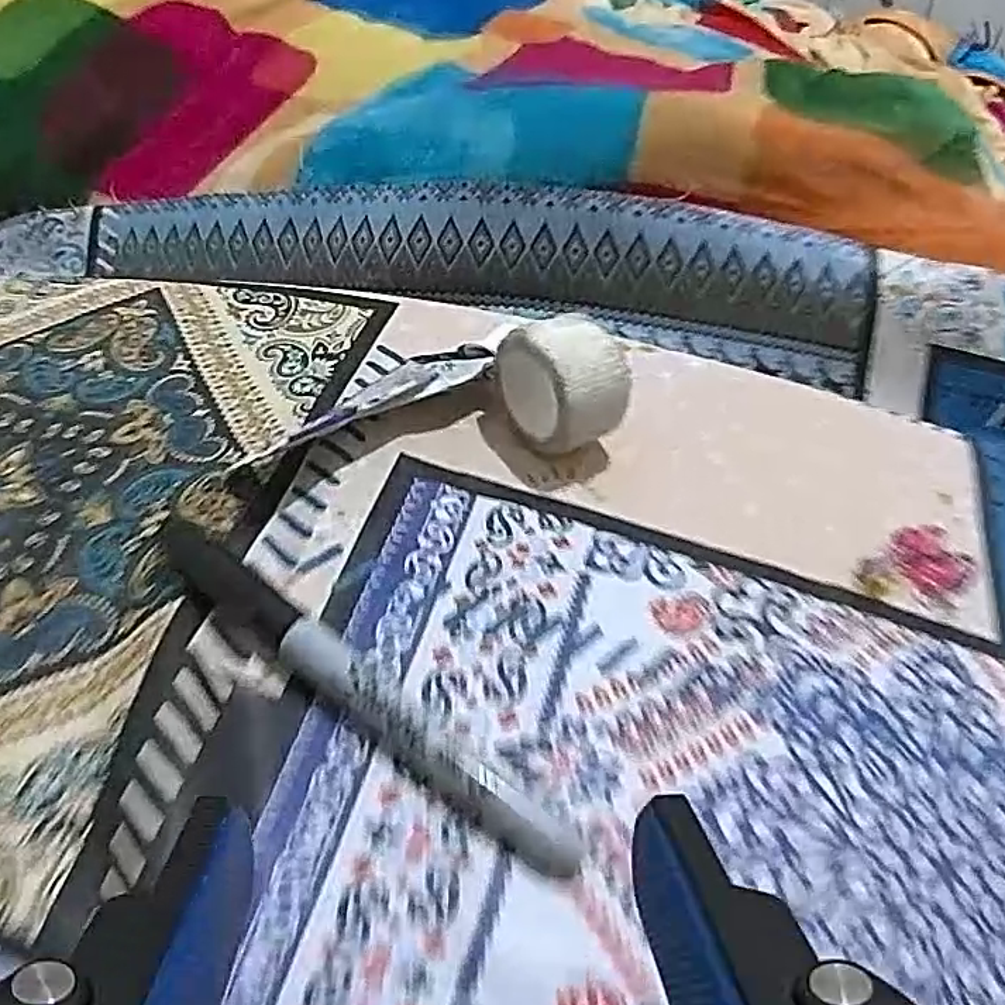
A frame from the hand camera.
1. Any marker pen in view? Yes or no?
yes
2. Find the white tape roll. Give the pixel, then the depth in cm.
(x=561, y=382), 22.4 centimeters
